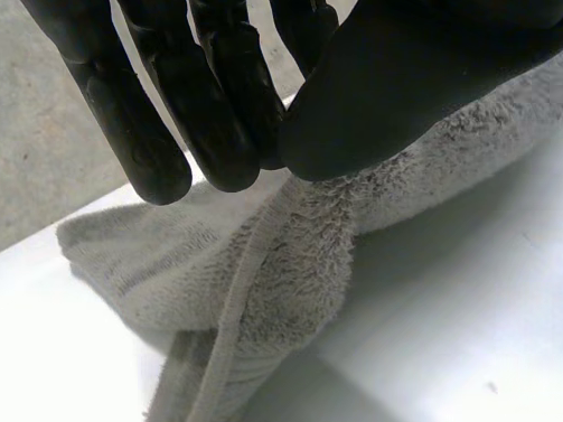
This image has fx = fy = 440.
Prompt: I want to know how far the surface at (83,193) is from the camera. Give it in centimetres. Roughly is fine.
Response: 65

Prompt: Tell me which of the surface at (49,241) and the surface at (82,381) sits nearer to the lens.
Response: surface at (82,381)

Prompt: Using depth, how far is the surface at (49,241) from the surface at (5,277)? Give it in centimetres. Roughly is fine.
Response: 7

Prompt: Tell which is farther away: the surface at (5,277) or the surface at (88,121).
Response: surface at (88,121)

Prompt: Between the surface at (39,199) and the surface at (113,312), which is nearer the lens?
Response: surface at (113,312)

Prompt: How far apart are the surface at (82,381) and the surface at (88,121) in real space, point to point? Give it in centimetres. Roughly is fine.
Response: 42

